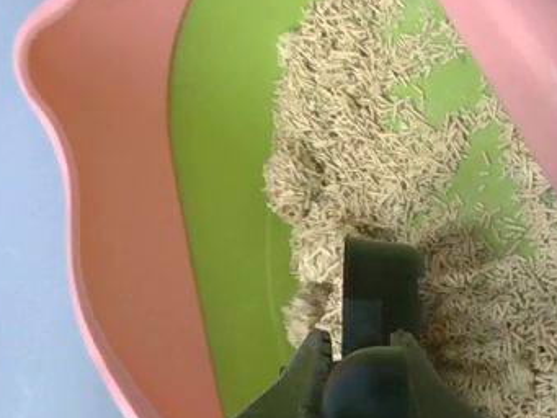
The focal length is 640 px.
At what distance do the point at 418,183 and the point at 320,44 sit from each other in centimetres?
9.9

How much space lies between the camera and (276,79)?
378mm

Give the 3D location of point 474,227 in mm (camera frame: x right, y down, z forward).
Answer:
(82, 8, 260)

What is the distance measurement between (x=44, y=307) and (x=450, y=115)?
600 millimetres

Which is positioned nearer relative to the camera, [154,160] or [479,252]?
[479,252]

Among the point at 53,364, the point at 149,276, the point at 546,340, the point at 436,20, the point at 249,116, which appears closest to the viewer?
the point at 546,340

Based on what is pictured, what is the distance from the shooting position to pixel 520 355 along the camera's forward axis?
0.227m

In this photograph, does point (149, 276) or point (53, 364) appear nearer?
point (149, 276)

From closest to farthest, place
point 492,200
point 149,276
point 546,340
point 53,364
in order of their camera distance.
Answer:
1. point 546,340
2. point 492,200
3. point 149,276
4. point 53,364

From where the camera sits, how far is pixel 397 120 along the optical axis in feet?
1.021

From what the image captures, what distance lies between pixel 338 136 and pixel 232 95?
7.2 centimetres

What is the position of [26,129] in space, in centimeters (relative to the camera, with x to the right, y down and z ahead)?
(-27.9, -8.7, 77.2)

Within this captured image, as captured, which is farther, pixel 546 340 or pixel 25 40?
pixel 25 40

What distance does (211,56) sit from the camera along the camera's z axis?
1.185 feet

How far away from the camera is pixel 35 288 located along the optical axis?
2.459 ft

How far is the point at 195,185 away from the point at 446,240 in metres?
0.146

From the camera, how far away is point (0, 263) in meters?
0.737

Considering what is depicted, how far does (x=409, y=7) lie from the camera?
0.308 m

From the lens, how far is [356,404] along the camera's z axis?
9.6cm

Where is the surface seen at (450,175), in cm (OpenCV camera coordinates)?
(7.6, -1.5, 27.6)

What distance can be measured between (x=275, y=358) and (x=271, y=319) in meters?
0.022

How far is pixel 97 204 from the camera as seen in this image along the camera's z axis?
0.308m

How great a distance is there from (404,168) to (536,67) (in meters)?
0.209
